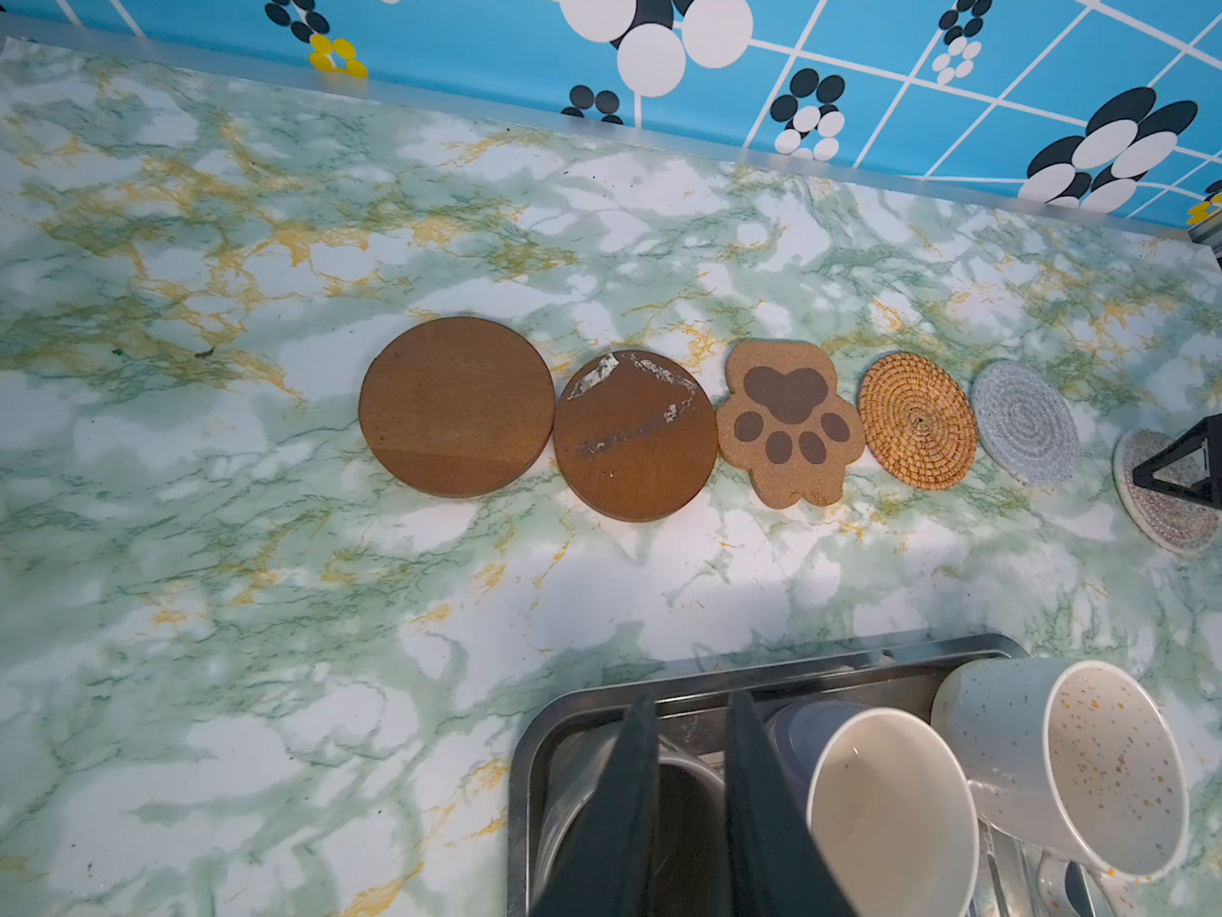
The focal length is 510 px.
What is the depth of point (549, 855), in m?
0.249
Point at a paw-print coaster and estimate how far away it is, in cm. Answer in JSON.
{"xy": [787, 425], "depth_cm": 37.6}
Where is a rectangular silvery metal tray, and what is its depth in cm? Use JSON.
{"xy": [895, 675], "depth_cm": 33.7}
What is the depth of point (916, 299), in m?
0.462
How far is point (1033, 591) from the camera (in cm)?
39.2
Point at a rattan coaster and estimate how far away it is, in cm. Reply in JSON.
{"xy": [915, 406], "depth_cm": 41.4}
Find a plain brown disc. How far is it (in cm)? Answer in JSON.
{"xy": [460, 387], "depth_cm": 31.7}
